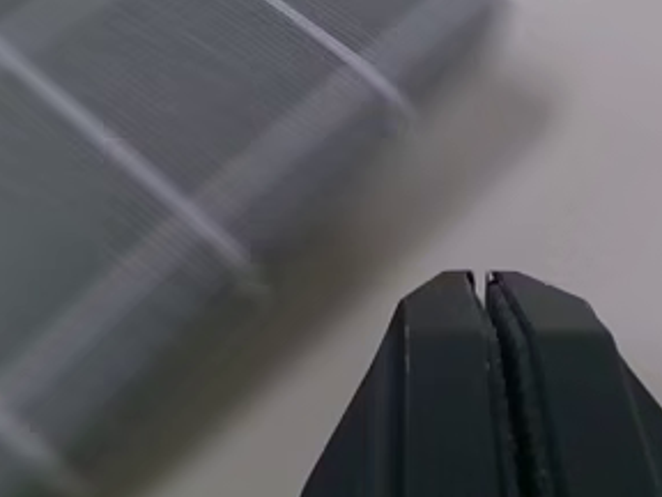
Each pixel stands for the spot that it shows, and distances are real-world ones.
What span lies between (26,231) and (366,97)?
0.055 metres

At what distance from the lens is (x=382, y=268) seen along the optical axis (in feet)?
0.478

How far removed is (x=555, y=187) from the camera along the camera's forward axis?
0.161 metres

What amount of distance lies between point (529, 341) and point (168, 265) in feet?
0.216

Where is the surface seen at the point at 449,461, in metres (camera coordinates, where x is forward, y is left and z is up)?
(0.064, -0.008, -0.015)

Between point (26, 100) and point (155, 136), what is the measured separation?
20 mm

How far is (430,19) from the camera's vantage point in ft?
0.520

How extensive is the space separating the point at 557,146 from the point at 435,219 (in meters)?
0.031

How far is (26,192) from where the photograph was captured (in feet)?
0.427

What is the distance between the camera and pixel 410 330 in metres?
0.078

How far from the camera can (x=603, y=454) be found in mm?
64

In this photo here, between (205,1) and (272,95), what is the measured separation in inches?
0.91

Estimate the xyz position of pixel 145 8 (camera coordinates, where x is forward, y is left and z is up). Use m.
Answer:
(0.144, 0.029, 0.038)

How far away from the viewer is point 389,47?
0.489 feet

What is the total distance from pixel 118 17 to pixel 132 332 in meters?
0.050

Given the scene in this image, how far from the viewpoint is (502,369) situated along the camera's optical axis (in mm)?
76

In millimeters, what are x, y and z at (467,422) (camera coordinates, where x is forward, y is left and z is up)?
(67, -10, -13)

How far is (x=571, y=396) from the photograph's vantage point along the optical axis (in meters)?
0.069
